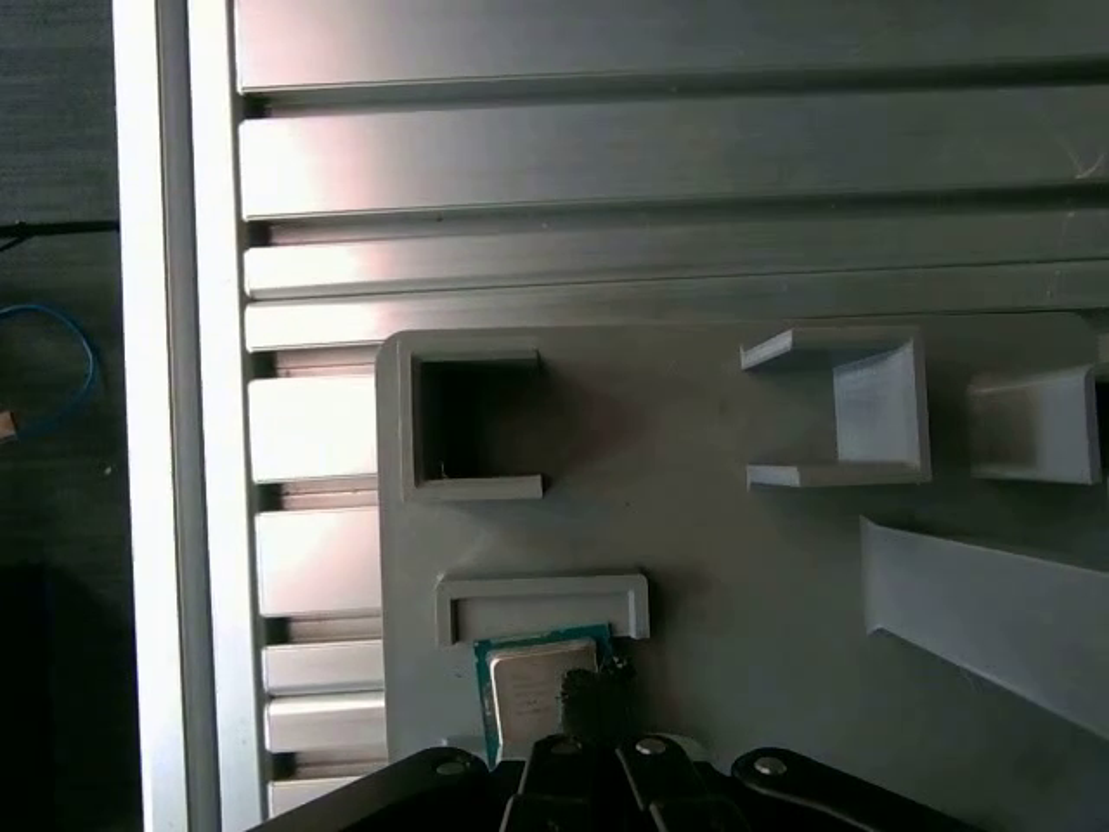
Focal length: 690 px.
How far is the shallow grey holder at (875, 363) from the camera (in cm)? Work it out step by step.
True size ~ 3.8 cm
Opposite edges: (832, 326), (839, 485)
Size in pixels = sqrt((839 - 832)**2 + (485 - 326)**2) = 159 px
Depth = focal length * true size / size in pixels = 690 * 3.8 / 159 = 16.5 cm
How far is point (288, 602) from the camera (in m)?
0.20
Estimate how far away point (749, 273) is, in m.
0.21
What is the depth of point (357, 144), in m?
0.21
